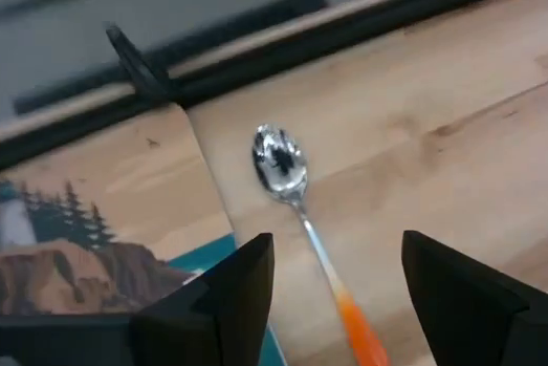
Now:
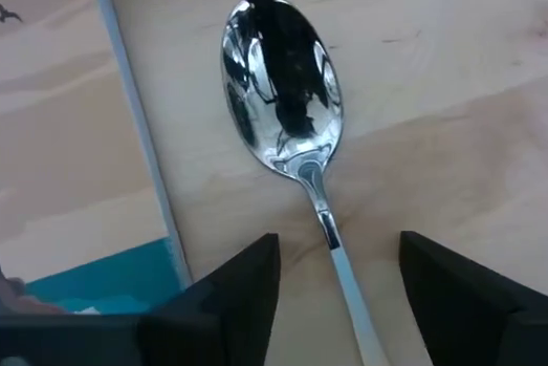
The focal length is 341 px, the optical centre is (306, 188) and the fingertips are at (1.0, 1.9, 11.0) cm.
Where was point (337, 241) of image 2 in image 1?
[312, 231]
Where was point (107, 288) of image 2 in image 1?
[205, 259]
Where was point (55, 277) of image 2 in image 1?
[180, 256]
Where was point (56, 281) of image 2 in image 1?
[181, 258]
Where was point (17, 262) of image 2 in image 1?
[162, 252]
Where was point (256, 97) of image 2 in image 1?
[267, 165]
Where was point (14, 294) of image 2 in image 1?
[161, 266]
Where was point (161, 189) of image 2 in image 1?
[225, 214]
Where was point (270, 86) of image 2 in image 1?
[273, 160]
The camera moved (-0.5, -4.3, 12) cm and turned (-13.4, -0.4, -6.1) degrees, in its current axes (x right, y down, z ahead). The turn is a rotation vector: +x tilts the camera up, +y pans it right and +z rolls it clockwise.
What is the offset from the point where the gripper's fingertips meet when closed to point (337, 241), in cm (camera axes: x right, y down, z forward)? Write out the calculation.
Same point in image 1: (312, 231)
Lens distortion: small
Without the rotation = (312, 231) rotated by (13.4, 0.4, 6.1) degrees = (314, 152)
Disparity in y = 152 - 241 = -89 px
Pixels from centre = 152 - 188 = -36 px
Depth = (focal length · move down - pixels from centre · move ahead) / disparity = (341 · (-4.3) - (-36) · 12) / (-89) = (-1466.3 - (-432)) / (-89) = -1034.3 / (-89) = 11.6 cm
Right of the camera = (x - centre x) · depth / focal length = (337 - 306) · 11.6 / 341 = 1.1 cm
Down from the camera = (y - centre y) · depth / focal length = (241 - 188) · 11.6 / 341 = 1.8 cm
Offset = (right, down, depth) - fingertips = (1.1, 1.8, 11.6) - (1.0, 1.9, 11.0) = (0.1, -0.1, 0.6) cm
Between the fingers? maybe
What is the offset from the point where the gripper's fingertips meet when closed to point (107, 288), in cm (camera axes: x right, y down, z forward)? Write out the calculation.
Same point in image 1: (205, 259)
Lens distortion: small
Without the rotation = (205, 259) rotated by (13.4, 0.4, 6.1) degrees = (207, 168)
Disparity in y = 168 - 288 = -120 px
Pixels from centre = 168 - 188 = -20 px
Depth = (focal length · move down - pixels from centre · move ahead) / disparity = (341 · (-4.3) - (-20) · 12) / (-120) = (-1466.3 - (-240)) / (-120) = -1226.3 / (-120) = 10.2 cm
Right of the camera = (x - centre x) · depth / focal length = (107 - 306) · 10.2 / 341 = -6.0 cm
Down from the camera = (y - centre y) · depth / focal length = (288 - 188) · 10.2 / 341 = 3.0 cm
Offset = (right, down, depth) - fingertips = (-6.0, 3.0, 10.2) - (1.0, 1.9, 11.0) = (-7.0, 1.1, -0.8) cm
Between the fingers? no
